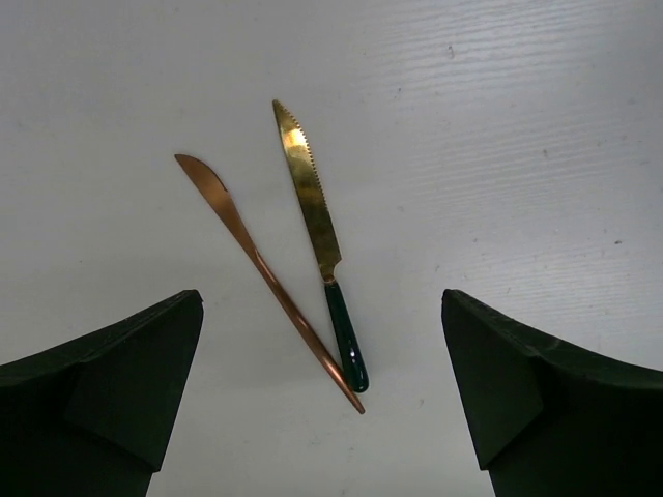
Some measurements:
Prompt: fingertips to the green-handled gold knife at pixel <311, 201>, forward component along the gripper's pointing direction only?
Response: About 10.2 centimeters, forward only.

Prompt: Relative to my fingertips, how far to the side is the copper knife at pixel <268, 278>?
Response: Should be 3.7 centimeters left.

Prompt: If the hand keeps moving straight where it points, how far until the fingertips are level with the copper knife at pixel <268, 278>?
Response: 7.4 centimeters forward.

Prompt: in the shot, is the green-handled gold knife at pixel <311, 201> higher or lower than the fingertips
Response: The green-handled gold knife at pixel <311, 201> is higher in the shot.

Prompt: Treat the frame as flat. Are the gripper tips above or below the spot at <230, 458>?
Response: The gripper tips appear above the spot at <230, 458> in the frame.

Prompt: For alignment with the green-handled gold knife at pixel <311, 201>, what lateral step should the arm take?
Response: That's 0.8 centimeters left.

